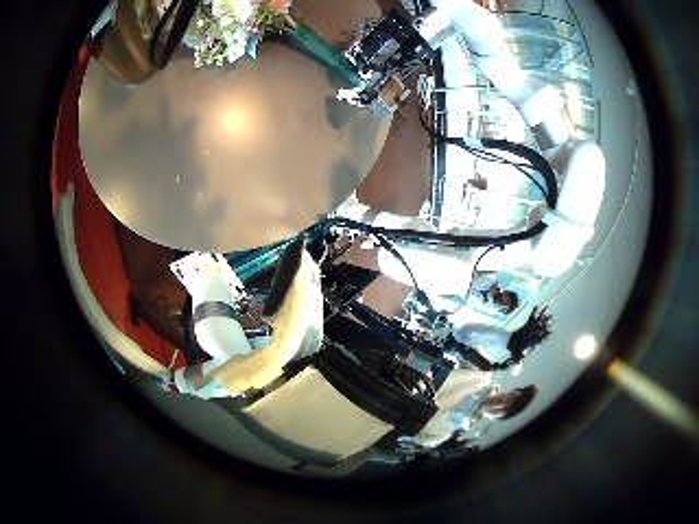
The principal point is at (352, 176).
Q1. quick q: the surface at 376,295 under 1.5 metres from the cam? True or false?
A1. False.

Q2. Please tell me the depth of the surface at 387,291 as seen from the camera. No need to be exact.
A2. Depth: 2.7 metres.

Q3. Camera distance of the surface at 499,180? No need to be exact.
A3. It's about 2.3 metres away.

